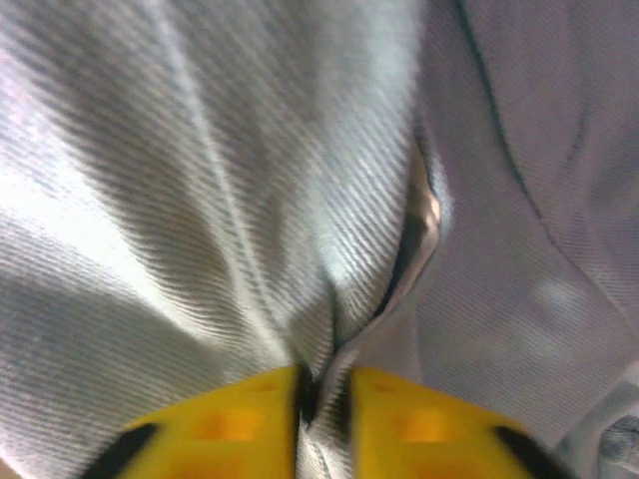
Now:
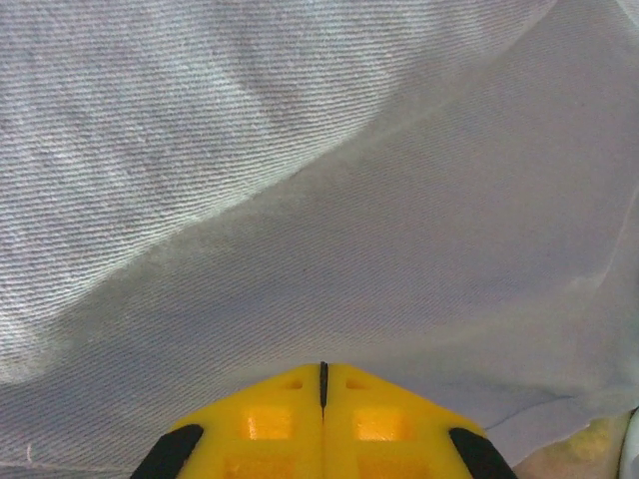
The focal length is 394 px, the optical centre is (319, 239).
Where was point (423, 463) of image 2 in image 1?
on the gripper
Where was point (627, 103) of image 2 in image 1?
out of view
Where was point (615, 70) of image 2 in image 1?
out of view
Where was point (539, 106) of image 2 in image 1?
out of view
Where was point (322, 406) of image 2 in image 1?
on the gripper
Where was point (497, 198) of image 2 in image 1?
out of view
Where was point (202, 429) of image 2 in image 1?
on the gripper
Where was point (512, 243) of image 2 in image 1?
out of view
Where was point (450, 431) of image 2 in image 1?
on the gripper
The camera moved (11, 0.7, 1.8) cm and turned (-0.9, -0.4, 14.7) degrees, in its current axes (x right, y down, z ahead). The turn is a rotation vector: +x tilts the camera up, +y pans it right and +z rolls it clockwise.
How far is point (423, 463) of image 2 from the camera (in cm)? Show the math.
Match in image 1: it moves with the camera, so can't triangulate
Depth ≈ 5.7 cm
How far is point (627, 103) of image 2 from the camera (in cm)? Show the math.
Match in image 1: out of view, so can't triangulate
Depth ≈ 23.6 cm
